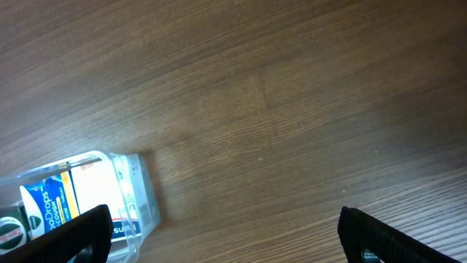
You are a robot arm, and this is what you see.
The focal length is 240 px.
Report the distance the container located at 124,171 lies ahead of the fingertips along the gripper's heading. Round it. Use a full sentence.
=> In the pointing direction, the distance still to close between the jaws and the container located at 124,171 is 19 cm.
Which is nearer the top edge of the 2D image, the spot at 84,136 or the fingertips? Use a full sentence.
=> The spot at 84,136 is nearer the top of the 2D image than the fingertips.
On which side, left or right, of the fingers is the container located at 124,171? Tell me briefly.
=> The container located at 124,171 lies to the gripper's left.
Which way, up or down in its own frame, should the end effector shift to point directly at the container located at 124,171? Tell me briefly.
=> Go down.
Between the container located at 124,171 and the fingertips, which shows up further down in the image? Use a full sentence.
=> The fingertips are further down in the image.
